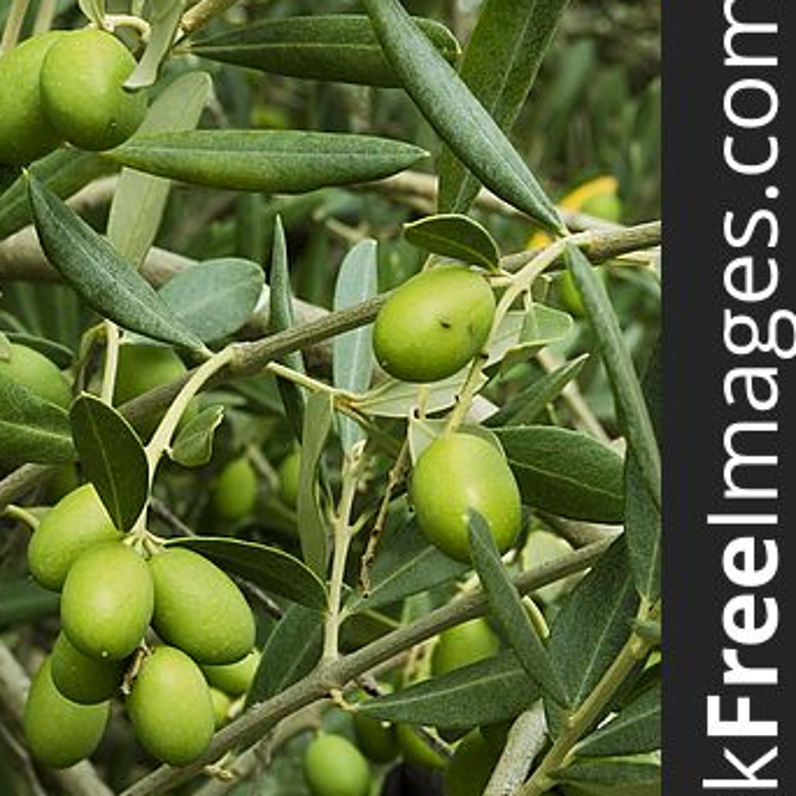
Q1. Please work out how wide the olive cluster near (122, 641) is.
Options: 0.022 meters | 0.070 meters | 0.039 meters | 0.012 meters
A1. 0.039 meters

